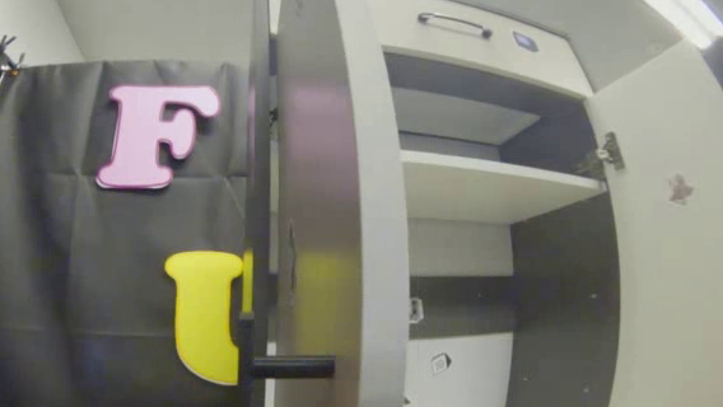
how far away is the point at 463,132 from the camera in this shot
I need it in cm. Around 81 cm.
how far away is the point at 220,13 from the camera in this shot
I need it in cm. Around 235 cm.
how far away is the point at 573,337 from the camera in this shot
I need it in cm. Around 61 cm.
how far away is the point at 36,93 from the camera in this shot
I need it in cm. Around 85 cm.
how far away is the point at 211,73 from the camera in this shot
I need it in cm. Around 107 cm.
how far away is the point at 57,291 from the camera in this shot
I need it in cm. Around 71 cm.
